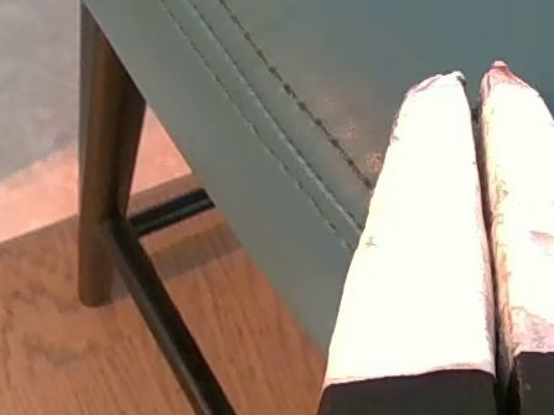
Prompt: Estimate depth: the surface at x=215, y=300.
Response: 0.789 m.

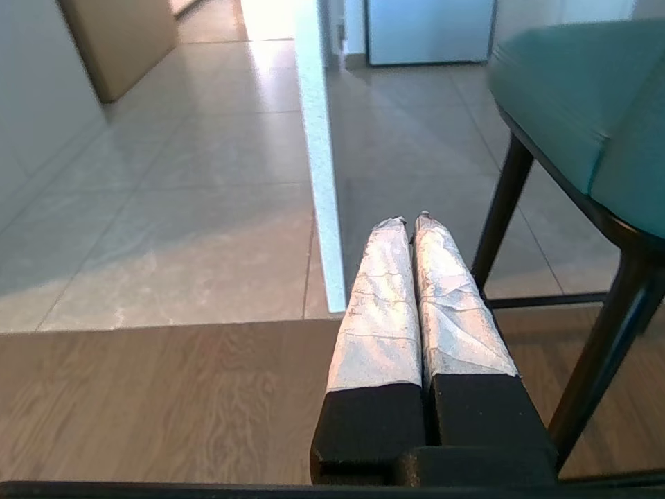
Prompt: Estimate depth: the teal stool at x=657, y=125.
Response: 0.282 m.

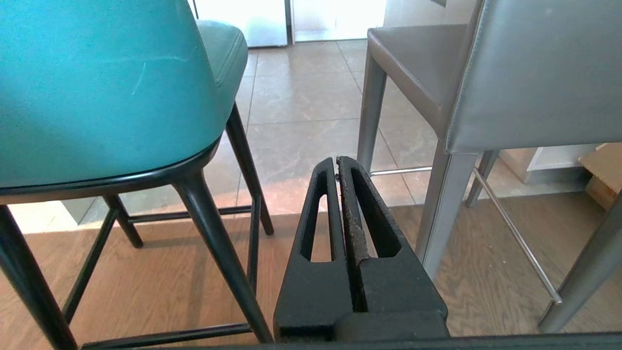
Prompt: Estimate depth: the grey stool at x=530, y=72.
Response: 0.318 m.

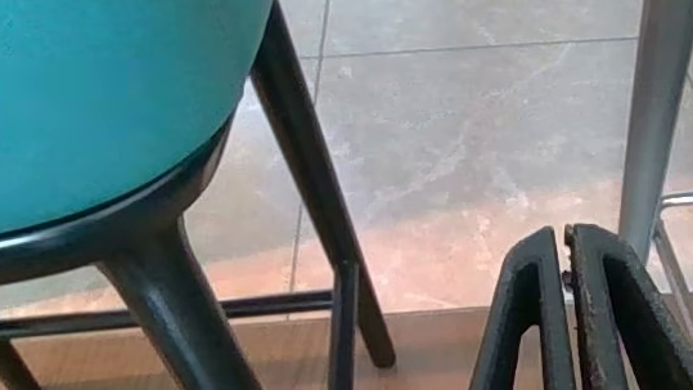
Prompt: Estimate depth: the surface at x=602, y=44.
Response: 1.394 m.

